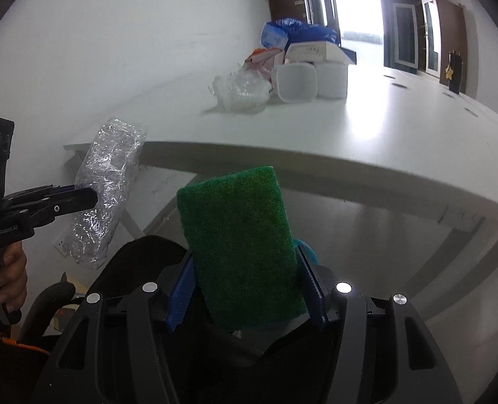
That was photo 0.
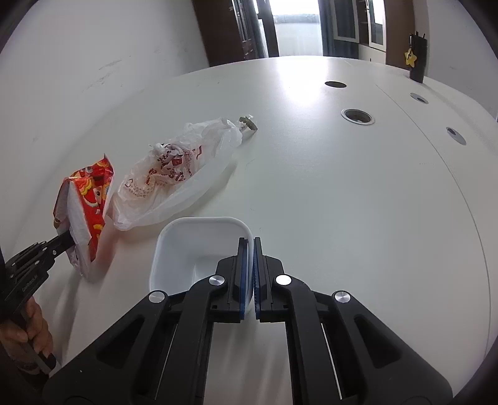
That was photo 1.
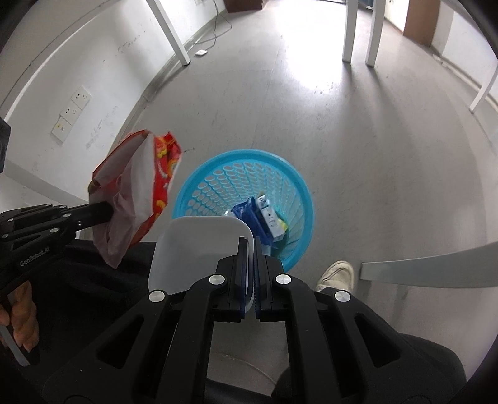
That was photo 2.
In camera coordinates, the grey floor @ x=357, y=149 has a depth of 56.7 centimetres.
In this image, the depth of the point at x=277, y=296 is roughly 7.2 centimetres.
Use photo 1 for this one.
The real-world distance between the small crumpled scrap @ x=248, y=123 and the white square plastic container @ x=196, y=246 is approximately 20.7 centimetres.
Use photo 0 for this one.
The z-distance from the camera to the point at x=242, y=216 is 10.4 centimetres.
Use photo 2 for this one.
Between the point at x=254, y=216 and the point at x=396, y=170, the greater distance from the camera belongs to the point at x=396, y=170.
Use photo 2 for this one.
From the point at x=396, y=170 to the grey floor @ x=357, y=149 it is 16.4 centimetres.
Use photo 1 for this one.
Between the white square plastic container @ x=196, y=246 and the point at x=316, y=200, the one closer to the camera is the white square plastic container @ x=196, y=246.
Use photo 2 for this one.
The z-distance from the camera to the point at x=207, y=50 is 99.9 centimetres.
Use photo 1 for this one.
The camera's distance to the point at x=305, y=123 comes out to 28.4 centimetres.
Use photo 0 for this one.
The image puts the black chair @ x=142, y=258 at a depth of 35.5 centimetres.
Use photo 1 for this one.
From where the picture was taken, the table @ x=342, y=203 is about 18.0 centimetres away.
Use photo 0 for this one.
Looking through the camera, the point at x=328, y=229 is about 93.6 centimetres away.
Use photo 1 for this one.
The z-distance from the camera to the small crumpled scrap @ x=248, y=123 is 27.5 centimetres.
